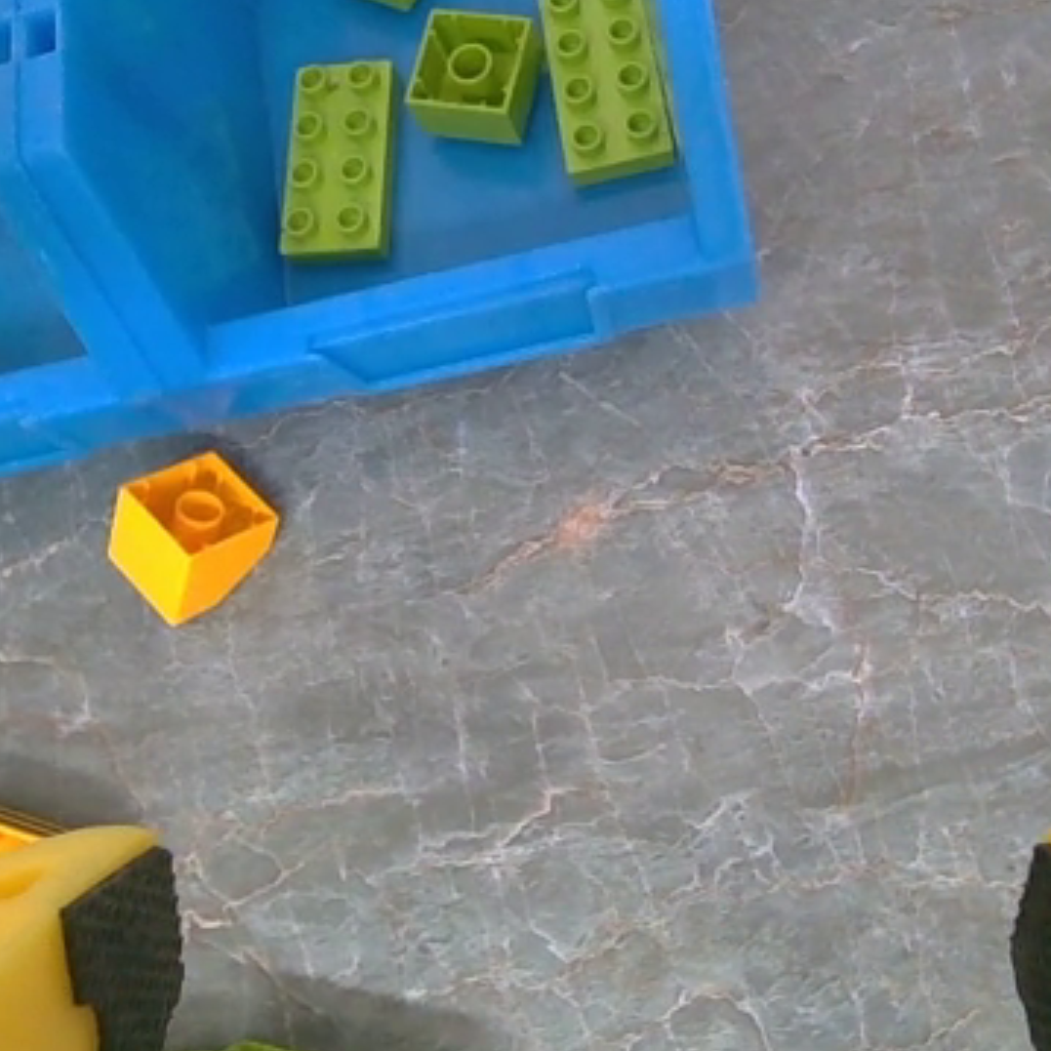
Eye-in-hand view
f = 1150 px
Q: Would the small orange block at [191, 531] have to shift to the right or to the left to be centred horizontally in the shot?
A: right
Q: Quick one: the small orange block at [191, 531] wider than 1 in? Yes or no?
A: yes
